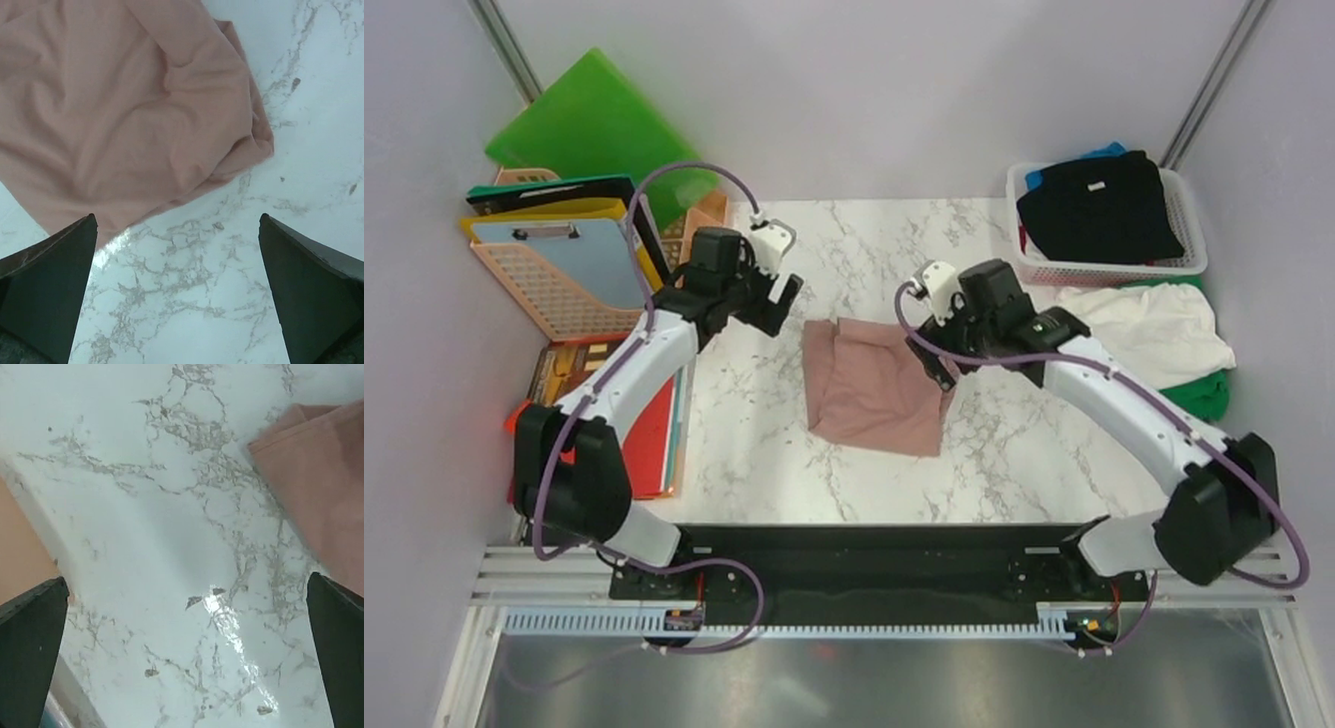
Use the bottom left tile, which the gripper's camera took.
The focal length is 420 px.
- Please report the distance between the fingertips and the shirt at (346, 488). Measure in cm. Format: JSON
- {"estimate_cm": 17.2}
